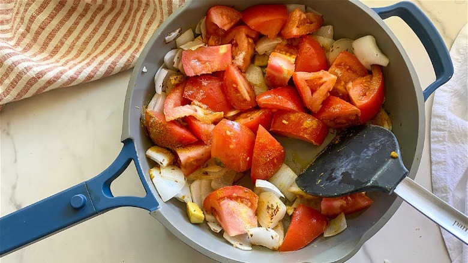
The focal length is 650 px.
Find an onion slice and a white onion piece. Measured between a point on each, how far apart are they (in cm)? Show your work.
Onion slice: at (369, 52), depth ≈ 60.7 cm
White onion piece: at (284, 181), depth ≈ 62.3 cm
Gap in the image plane ≈ 14.3 cm
Depth gap = 62.3 − 60.7 = 1.6 cm
Total distance = √(gap in the image plane² + depth gap²) = √(14.3² + 1.6²) = 14.4 cm
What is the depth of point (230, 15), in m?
0.618
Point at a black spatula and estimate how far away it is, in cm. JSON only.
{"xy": [375, 173], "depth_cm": 56.3}
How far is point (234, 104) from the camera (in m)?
0.632
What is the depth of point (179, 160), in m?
0.607
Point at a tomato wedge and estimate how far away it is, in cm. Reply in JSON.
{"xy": [299, 126], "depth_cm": 61.8}
